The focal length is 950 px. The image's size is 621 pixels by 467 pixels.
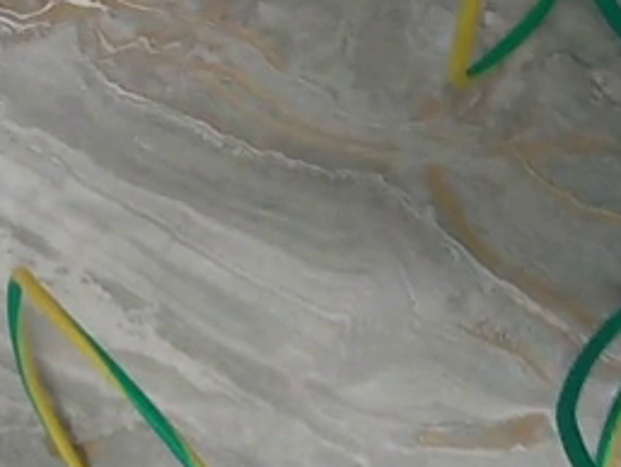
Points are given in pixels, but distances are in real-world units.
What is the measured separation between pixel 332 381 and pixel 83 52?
81mm

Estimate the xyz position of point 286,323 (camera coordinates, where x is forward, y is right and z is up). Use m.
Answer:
(0.183, -0.005, -0.017)

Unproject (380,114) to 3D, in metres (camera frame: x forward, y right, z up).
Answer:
(0.180, 0.013, 0.022)

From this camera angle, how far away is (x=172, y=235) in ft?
0.604

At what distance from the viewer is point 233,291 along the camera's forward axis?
7.23 inches

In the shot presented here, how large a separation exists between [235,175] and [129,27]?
0.036 meters

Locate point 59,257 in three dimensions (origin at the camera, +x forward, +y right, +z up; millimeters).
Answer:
(186, -51, -5)

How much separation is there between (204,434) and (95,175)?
0.183 ft

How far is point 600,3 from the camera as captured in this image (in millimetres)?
172

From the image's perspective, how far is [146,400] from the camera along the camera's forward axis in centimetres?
18.3

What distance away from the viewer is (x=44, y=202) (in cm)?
18.6

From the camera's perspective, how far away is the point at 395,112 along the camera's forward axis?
0.589ft

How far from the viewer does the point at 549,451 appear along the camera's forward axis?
180 millimetres

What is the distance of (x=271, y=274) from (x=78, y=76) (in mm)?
55

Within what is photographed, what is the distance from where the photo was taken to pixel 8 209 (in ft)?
0.613

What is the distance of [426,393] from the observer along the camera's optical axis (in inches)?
7.13

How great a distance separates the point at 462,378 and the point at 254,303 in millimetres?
41

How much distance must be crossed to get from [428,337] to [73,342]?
0.070m
